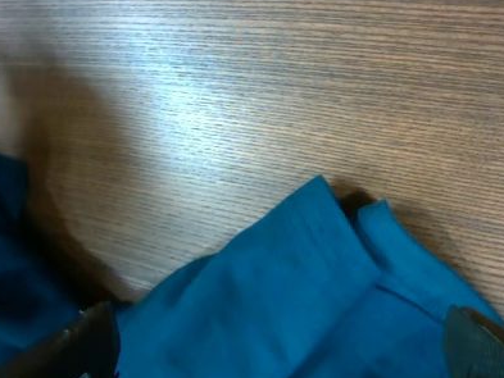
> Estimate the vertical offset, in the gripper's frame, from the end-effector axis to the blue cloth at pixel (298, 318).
Down: 0.072 metres.
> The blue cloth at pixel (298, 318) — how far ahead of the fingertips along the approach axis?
0.077 metres.
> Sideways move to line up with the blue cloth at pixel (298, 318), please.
Right: 0.004 metres.
